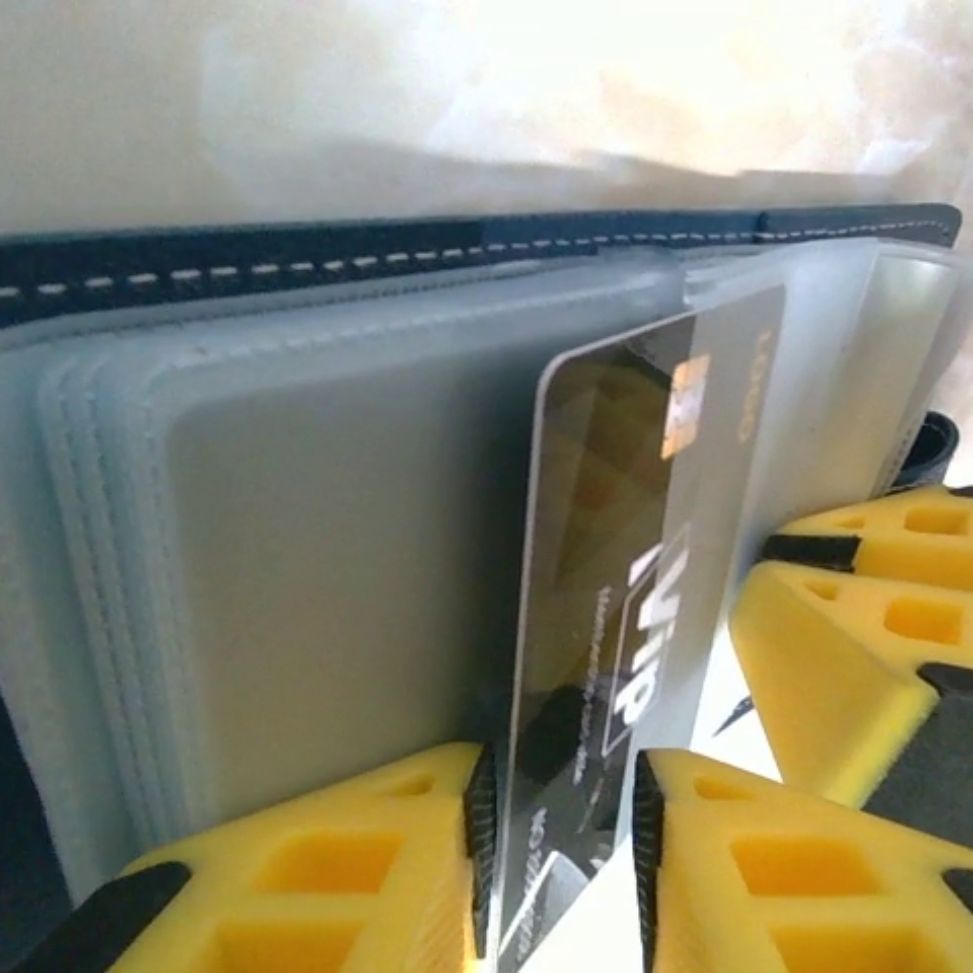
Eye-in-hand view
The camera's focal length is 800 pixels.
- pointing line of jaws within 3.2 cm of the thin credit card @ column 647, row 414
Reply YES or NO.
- NO
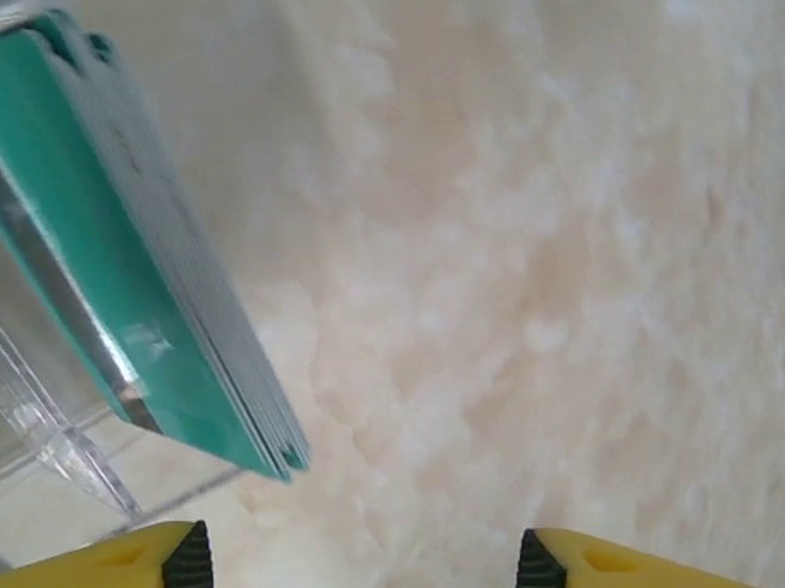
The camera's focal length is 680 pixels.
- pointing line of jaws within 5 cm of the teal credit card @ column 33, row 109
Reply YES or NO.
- NO
